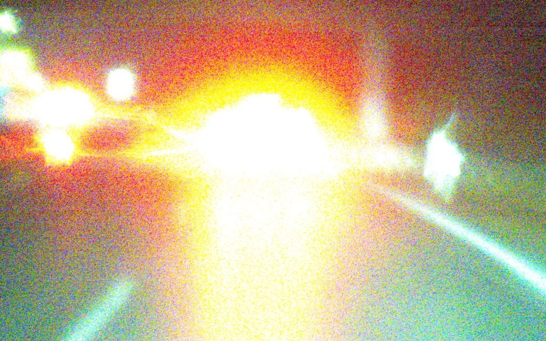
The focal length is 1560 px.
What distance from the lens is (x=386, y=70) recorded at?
5955cm

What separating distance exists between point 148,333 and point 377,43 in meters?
48.9

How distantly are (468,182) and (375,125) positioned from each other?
2948cm

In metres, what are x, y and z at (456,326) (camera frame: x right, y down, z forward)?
(1.31, 1.11, 11.16)

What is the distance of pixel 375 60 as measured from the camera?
59597 mm

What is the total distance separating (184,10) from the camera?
5179cm

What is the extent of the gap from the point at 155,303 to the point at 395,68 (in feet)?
156

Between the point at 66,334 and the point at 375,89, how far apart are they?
161ft

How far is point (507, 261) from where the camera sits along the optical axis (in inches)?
662

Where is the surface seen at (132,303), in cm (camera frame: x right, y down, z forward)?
(-115, 109, 1285)

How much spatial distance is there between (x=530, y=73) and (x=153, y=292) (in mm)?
34501

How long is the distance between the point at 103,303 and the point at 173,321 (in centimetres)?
138

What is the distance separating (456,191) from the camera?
30318 mm

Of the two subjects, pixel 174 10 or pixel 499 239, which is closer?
pixel 499 239

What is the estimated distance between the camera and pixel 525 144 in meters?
46.4

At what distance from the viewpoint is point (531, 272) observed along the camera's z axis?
15383 millimetres

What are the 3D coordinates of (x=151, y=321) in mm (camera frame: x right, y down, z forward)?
(-908, 1127, 11774)

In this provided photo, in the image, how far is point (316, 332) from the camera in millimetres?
11152

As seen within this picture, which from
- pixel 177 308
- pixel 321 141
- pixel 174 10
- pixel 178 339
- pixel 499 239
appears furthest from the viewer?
pixel 174 10

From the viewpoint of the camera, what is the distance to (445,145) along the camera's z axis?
99.6ft

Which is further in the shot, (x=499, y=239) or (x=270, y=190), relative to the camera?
(x=270, y=190)

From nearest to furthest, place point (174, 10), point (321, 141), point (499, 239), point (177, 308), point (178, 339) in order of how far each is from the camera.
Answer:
point (178, 339)
point (177, 308)
point (499, 239)
point (321, 141)
point (174, 10)
